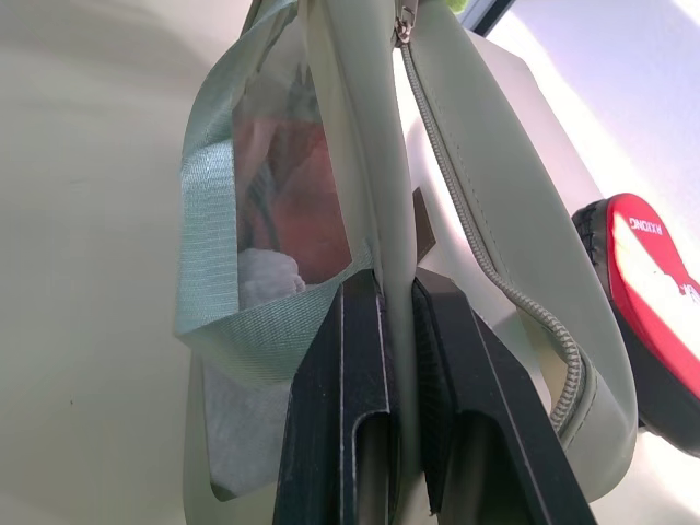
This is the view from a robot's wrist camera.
1. What depth does the camera see the zipper @ (x=492, y=275) at in millimetres? Digits only.
105
2. what is distance between pixel (x=592, y=422) and the zipper @ (x=492, y=275)
Measure in millimetres. Digits only.
38
3. How far is pixel (x=494, y=362) from me, looking through this camera in millimetres? Digits only.
64
4. Find the distance between pixel (x=434, y=100) and the camera. Measure in millimetres. Digits only.
133
5. What's the distance between pixel (x=409, y=470) and pixel (x=494, y=362) in millimetres? Digits only.
23
6. Is pixel (x=611, y=353) further away from the camera than pixel (x=453, y=335)?
Yep.
7. Kindly provide the distance between pixel (x=611, y=353) and pixel (x=453, y=335). Measure in millimetres. Digits only.
57
8. Camera distance of pixel (x=592, y=422) in millimetres? Digits only.
88
